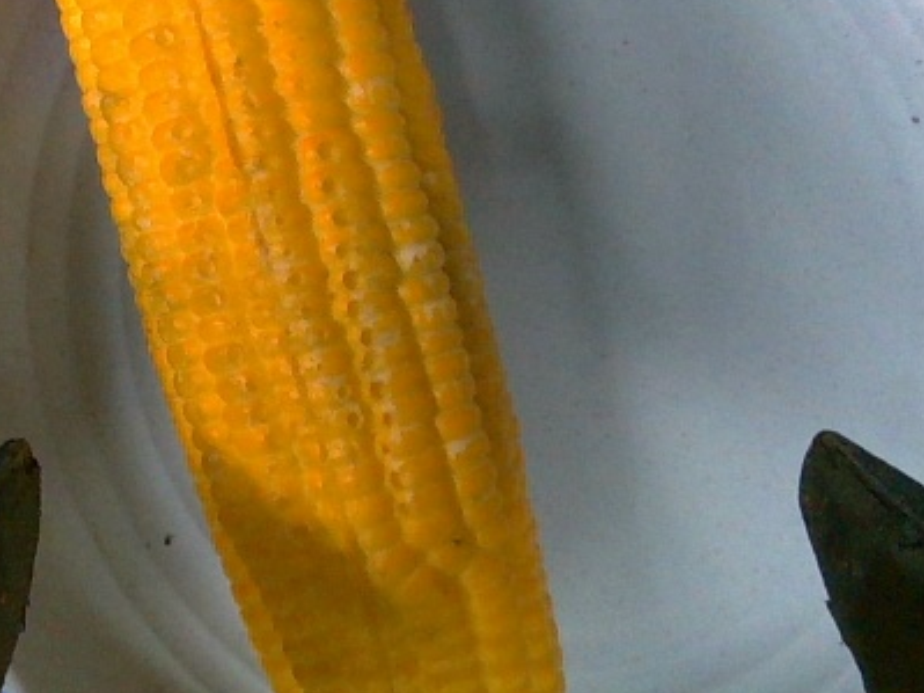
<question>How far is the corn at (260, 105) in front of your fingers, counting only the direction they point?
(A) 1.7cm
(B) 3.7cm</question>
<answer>(B) 3.7cm</answer>
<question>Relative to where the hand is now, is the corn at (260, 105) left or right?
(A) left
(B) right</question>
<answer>(A) left</answer>
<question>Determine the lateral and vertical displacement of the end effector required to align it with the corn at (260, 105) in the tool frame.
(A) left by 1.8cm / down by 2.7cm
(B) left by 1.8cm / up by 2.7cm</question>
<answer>(B) left by 1.8cm / up by 2.7cm</answer>
